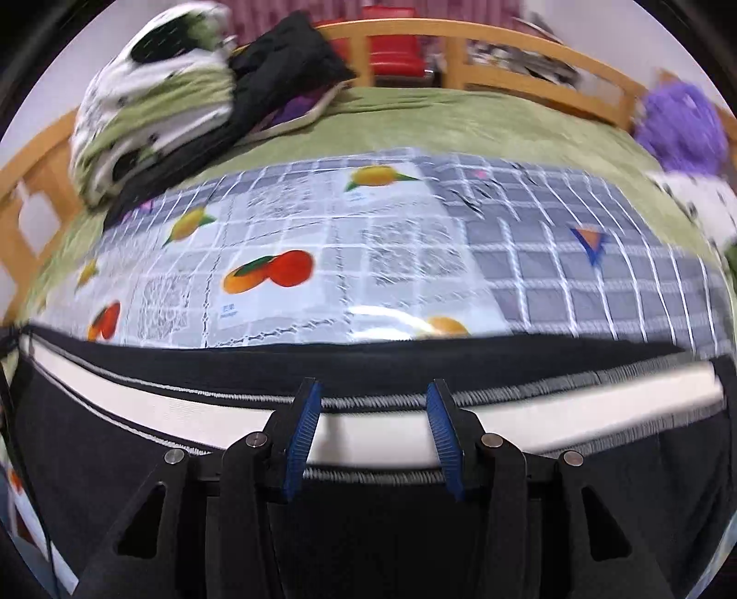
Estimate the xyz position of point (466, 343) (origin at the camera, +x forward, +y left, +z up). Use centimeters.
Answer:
(16.7, -5.7, -1.9)

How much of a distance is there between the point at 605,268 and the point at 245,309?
12.67 inches

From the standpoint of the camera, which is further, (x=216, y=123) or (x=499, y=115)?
(x=499, y=115)

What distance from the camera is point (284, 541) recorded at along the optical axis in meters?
0.107

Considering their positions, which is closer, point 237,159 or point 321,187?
point 321,187

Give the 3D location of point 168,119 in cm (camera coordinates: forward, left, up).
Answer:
(33.8, 39.4, 37.4)

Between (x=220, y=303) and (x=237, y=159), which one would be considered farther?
(x=237, y=159)

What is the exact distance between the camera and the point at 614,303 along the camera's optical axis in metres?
0.183

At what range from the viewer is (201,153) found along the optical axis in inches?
16.36

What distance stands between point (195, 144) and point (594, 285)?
66.0cm

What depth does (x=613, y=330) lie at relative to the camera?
17.3cm

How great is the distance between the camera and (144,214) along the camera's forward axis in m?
0.371

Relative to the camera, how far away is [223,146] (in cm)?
43.9

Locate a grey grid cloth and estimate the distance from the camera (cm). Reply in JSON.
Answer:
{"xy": [575, 276], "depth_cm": 20.2}

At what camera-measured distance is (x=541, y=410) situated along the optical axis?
133 mm

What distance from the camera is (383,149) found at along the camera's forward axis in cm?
38.0

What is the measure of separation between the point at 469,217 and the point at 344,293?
14.9cm

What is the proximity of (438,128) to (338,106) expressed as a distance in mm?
293

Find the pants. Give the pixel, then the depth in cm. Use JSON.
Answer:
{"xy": [368, 507], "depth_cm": 11.7}

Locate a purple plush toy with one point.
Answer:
(681, 120)
